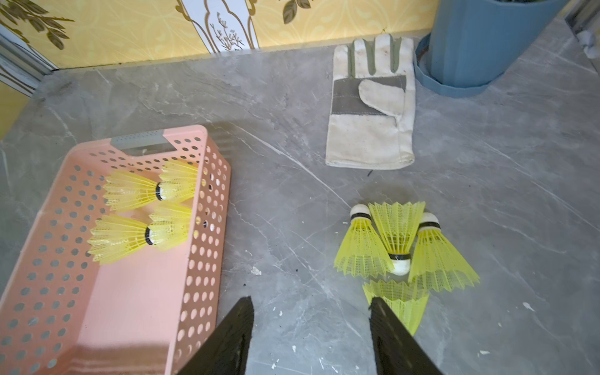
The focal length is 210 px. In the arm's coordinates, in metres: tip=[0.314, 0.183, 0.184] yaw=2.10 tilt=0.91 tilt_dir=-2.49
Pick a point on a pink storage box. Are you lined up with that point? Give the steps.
Pink storage box: at (126, 317)
Spot straight below the gripper: (331, 300)
Gap right in the picture ≈ -0.276 m
Gap up in the picture ≈ -0.022 m
Picture right, in the arm's axes = (cos(yaw), sin(yaw)) = (cos(2.10), sin(2.10)) = (-0.505, 0.863)
Picture up, in the arm's axes = (-sin(yaw), cos(yaw)) = (-0.863, -0.505)
Move = gap right × picture right + gap up × picture up = -0.276 × (-0.505, 0.863) + (-0.022) × (-0.863, -0.505) = (0.158, -0.227) m
Goal = tip + move = (0.314, 0.183) + (0.158, -0.227) = (0.472, -0.044) m
Length of the move = √(0.158² + (-0.227)²) = 0.277 m
Lined up (within 0.02 m)? 0.277 ≥ 0.02, so no
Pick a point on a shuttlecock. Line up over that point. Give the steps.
Shuttlecock: at (397, 217)
Spot straight below the gripper: (331, 300)
Gap right in the picture ≈ 0.077 m
Gap up in the picture ≈ 0.077 m
Picture right, in the arm's axes = (cos(yaw), sin(yaw)) = (cos(2.10), sin(2.10)) = (-0.505, 0.863)
Picture up, in the arm's axes = (-sin(yaw), cos(yaw)) = (-0.863, -0.505)
Move = gap right × picture right + gap up × picture up = 0.077 × (-0.505, 0.863) + 0.077 × (-0.863, -0.505) = (-0.105, 0.028) m
Goal = tip + move = (0.314, 0.183) + (-0.105, 0.028) = (0.209, 0.211) m
Length of the move = √((-0.105)² + 0.028²) = 0.109 m
Lined up already (within 0.02 m)? 0.109 ≥ 0.02, so no
